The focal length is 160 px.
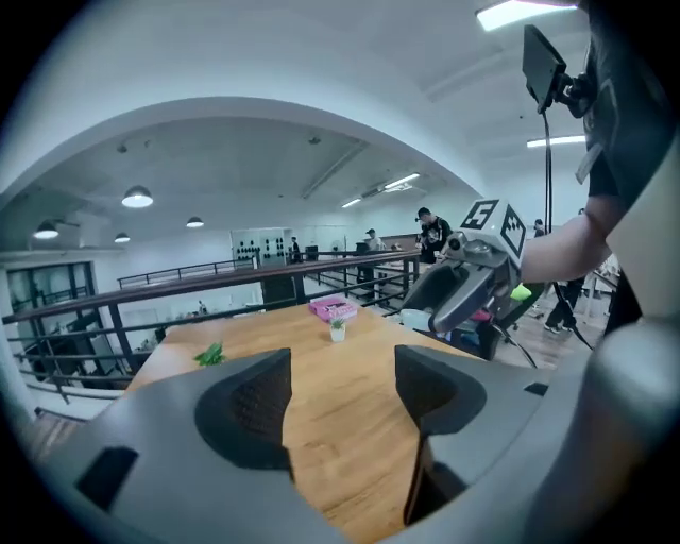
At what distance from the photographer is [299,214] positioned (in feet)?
19.373

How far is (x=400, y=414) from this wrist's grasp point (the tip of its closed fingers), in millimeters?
301

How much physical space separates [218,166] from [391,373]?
503.5 centimetres

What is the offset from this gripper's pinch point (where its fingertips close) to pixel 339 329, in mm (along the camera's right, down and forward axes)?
(-17, 156, 440)

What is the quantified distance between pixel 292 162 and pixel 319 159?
68.7 cm

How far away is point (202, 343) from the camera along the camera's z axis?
0.498m

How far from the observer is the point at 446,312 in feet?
0.498

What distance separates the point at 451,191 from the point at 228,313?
5925 millimetres

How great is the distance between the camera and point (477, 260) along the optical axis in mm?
171

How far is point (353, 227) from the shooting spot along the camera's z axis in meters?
6.092

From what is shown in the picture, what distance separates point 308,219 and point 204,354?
19.743ft

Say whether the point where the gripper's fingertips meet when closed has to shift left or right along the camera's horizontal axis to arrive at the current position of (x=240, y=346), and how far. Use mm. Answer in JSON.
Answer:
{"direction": "left", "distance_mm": 385}

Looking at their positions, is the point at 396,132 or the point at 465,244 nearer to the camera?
the point at 465,244

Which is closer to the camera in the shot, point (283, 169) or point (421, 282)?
point (421, 282)

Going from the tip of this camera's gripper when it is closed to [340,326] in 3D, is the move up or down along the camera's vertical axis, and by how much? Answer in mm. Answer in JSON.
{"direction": "down", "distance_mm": 146}

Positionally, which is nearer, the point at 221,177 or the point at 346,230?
the point at 221,177

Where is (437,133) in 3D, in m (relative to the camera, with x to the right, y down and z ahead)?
(1.393, -2.019, 1.711)

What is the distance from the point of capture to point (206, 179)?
11.024 ft

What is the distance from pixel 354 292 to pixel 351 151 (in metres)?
3.177

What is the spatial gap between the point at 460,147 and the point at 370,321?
11.803 feet

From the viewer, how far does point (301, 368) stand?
1.375ft

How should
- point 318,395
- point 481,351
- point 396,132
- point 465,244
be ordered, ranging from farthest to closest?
1. point 396,132
2. point 481,351
3. point 318,395
4. point 465,244

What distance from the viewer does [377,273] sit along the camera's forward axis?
2.529 metres

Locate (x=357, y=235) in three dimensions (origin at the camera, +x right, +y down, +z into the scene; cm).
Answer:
(60.9, -139.5, 615.7)

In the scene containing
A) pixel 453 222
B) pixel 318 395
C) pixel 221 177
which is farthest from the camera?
pixel 453 222

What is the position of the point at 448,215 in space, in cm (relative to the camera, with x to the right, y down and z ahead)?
(335.0, -175.4, 435.0)

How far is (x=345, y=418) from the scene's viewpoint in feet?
0.853
